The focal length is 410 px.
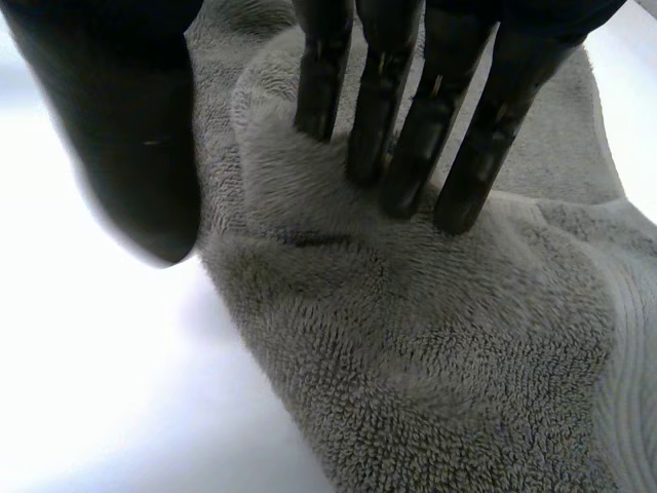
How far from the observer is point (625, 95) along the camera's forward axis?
413 mm

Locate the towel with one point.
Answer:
(411, 340)

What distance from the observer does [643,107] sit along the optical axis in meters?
0.408

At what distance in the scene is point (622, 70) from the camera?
44.1 centimetres
